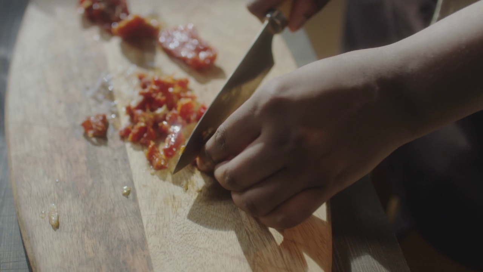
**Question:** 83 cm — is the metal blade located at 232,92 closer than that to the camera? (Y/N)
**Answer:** Y

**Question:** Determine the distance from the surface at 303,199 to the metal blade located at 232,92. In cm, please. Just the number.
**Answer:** 10.5

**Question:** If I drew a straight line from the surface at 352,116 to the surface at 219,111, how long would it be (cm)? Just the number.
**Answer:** 10.4

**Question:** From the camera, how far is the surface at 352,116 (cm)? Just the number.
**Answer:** 30.3

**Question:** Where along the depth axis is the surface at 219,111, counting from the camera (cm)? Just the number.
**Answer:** 36.7

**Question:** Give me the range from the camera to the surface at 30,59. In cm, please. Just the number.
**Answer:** 44.7

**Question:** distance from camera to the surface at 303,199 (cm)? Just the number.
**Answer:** 31.4

